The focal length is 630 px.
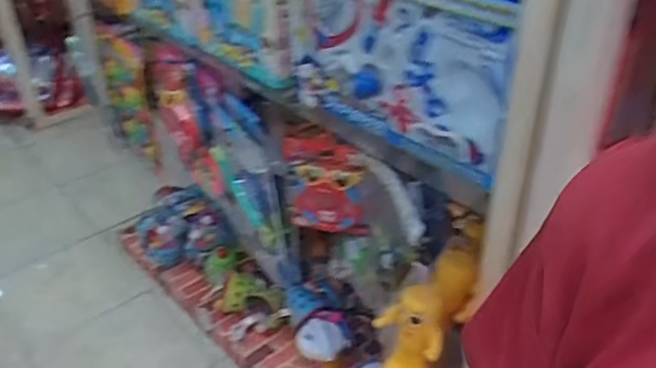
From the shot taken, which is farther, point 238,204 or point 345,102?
point 238,204

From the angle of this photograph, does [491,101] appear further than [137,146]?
No

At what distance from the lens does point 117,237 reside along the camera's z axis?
6.741 feet

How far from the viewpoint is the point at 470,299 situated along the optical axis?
1054 millimetres

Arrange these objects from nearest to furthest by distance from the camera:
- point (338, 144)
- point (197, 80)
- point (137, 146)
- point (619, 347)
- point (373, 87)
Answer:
point (619, 347), point (373, 87), point (338, 144), point (197, 80), point (137, 146)

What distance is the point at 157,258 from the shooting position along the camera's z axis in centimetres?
192.7

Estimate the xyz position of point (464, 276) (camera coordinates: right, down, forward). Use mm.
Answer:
(226, 154, 1052)

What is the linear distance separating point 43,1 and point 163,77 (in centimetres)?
120.4

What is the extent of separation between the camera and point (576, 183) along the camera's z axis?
0.939 feet

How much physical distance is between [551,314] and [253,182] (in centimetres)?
106.9

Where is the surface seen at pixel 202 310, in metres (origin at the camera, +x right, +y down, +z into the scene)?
(-0.360, 0.365, 1.827)

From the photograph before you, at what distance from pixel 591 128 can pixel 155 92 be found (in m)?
1.175

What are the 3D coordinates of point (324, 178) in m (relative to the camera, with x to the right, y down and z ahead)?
(-0.007, -0.011, 1.199)

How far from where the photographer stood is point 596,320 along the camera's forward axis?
253 mm

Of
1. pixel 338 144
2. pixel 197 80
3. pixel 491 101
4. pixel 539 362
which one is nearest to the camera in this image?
pixel 539 362

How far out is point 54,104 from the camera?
8.762 ft

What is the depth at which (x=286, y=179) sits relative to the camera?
4.040 ft

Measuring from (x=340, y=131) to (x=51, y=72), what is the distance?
1.925m

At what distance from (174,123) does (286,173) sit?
43.1 centimetres

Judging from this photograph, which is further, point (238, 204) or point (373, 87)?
point (238, 204)

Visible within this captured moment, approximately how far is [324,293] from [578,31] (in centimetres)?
120.1

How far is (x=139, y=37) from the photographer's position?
1.497 metres

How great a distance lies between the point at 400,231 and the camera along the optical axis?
3.621 ft
